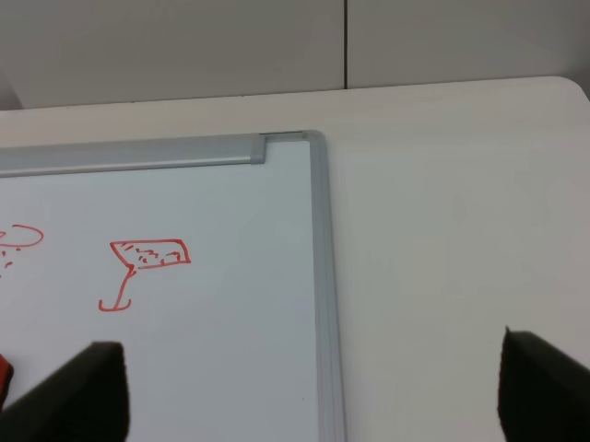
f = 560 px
[request] To grab the eraser near (3,373), do I steer left or right? Reply in plain English.
[reply] I'm going with left.
[request] What's the approach distance from the fingertips to the eraser near (3,373), in meters? Reply in plain English.
[reply] Approximately 0.254 meters.
[request] My hand camera: how far up or down to the eraser near (3,373) from my aim, in meters? Reply in plain English.
[reply] Jog 0.194 meters down.
